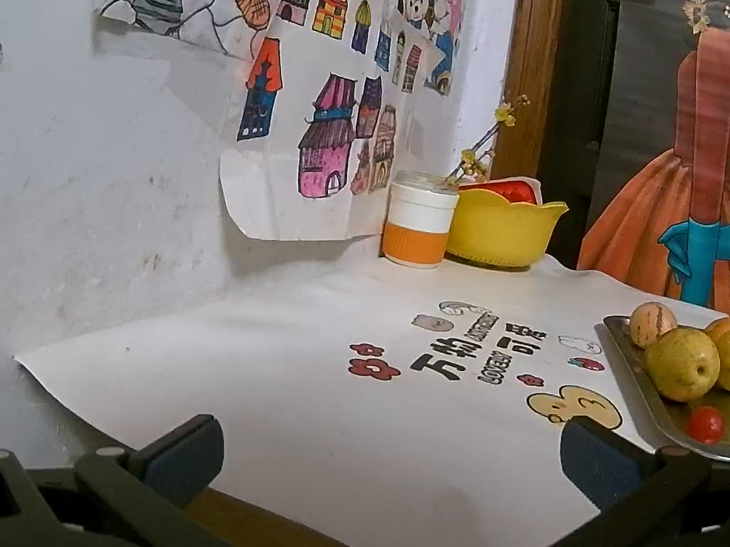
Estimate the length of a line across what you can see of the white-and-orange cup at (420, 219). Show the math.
True span ~ 7.7 cm
Edge pixels: (387, 214), (450, 225)
Span in the image = sqrt((450 - 387)**2 + (225 - 214)**2) = 64 px
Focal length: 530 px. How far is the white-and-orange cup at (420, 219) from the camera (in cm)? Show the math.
Depth = focal length * true span / span in the image = 530 * 7.7 / 64 = 63.8 cm
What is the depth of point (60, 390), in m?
0.202
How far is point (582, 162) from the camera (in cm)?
101.2
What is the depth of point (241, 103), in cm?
34.9
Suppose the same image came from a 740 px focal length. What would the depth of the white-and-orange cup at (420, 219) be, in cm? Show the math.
Depth = focal length * true span / span in the image = 740 * 7.7 / 64 = 89.0 cm
